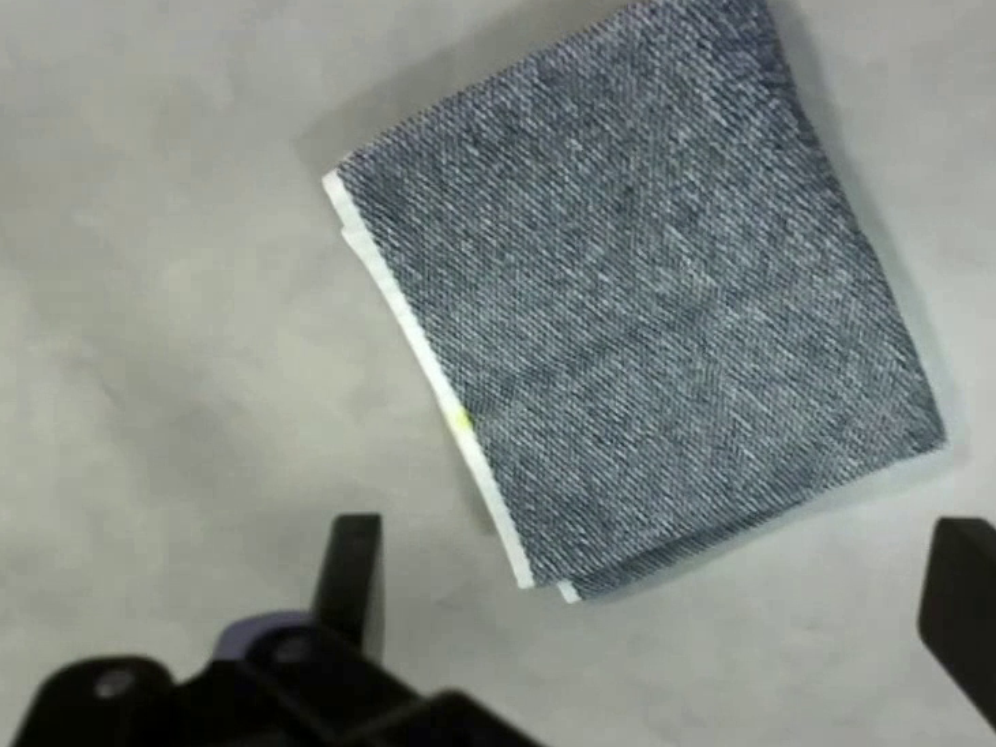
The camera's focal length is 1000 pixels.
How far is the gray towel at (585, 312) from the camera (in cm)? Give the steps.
True span ≈ 19.9 cm
Edge pixels: (433, 381), (843, 198)
Span in the image = √((843 − 433)² + (381 − 198)²) = 449 px
Depth = focal length × true span / span in the image = 1000 × 19.9 / 449 = 44.3 cm
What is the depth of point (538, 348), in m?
0.47
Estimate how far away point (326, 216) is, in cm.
48.3
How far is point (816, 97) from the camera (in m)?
0.46
